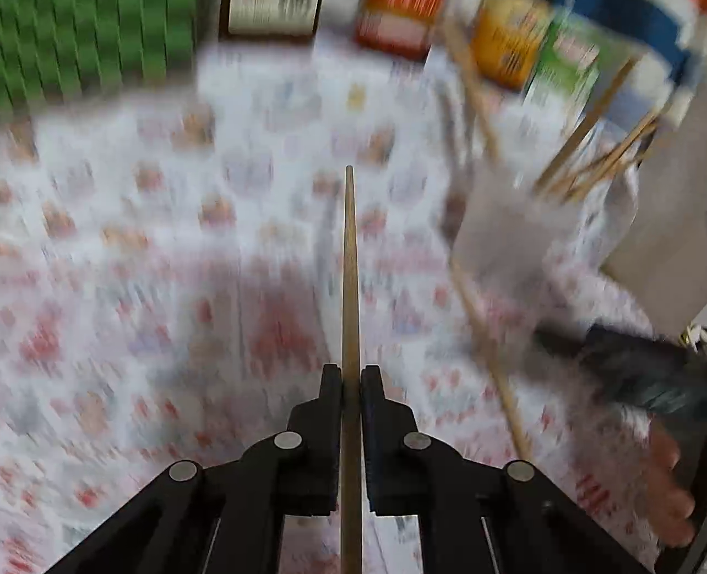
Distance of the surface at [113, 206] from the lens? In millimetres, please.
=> About 196 mm.
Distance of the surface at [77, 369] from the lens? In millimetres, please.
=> About 154 mm.
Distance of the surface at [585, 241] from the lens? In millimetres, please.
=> About 435 mm.
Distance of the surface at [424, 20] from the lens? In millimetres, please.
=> About 189 mm.
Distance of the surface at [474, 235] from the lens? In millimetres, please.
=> About 266 mm.
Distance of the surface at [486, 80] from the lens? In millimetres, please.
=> About 240 mm.
